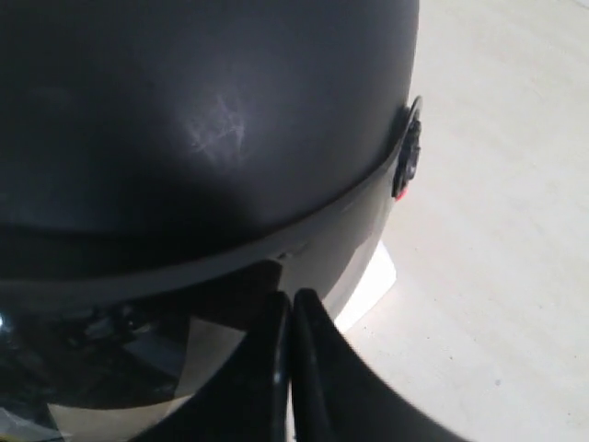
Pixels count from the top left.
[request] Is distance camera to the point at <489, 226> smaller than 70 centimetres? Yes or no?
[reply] yes
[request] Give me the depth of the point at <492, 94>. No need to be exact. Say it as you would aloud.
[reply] forty-nine centimetres
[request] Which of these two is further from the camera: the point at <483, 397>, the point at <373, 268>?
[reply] the point at <373, 268>
